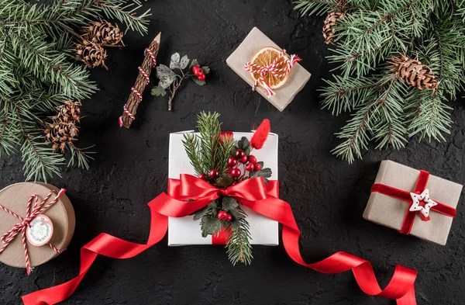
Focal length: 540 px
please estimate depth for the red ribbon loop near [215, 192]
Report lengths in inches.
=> 29.1 inches
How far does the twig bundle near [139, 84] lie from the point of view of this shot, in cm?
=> 83.4 centimeters
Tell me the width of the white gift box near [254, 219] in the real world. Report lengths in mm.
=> 163 millimeters
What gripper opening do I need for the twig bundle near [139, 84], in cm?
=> 1.6 centimeters
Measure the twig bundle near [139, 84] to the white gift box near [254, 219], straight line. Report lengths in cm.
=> 27.0 centimeters
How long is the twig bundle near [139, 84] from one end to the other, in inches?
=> 6.0 inches
